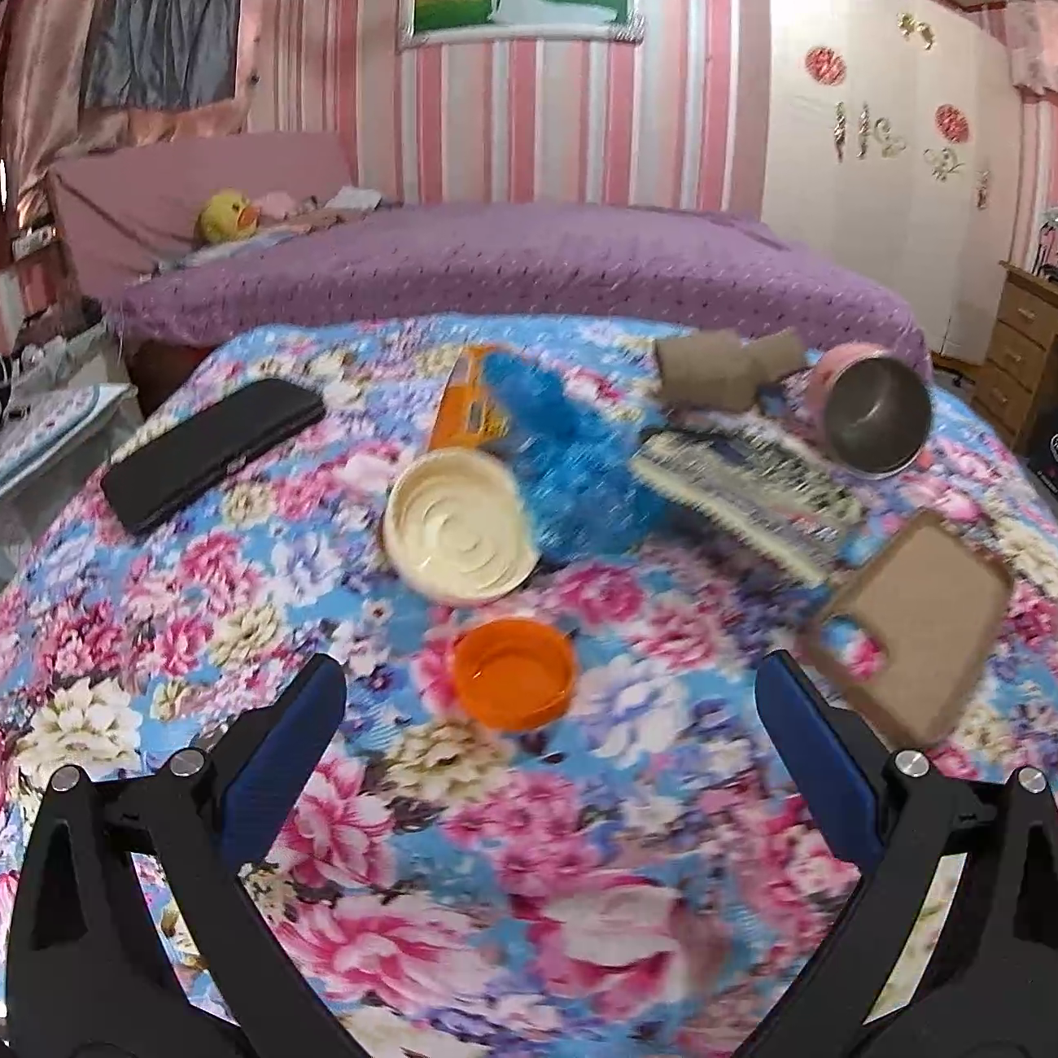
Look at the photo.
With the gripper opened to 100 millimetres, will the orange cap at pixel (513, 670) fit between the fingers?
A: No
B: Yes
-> B
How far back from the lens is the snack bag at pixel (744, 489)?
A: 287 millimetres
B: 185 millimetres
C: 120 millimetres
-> B
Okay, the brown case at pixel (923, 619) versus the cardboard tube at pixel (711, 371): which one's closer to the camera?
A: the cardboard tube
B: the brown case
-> B
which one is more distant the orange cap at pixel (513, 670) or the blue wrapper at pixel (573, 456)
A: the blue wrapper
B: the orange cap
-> A
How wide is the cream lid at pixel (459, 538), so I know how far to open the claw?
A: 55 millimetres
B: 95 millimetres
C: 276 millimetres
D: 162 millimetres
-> A
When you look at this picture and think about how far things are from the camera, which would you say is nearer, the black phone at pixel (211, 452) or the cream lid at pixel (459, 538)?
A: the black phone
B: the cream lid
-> B
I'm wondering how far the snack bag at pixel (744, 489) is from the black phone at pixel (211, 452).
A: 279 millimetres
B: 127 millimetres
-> A
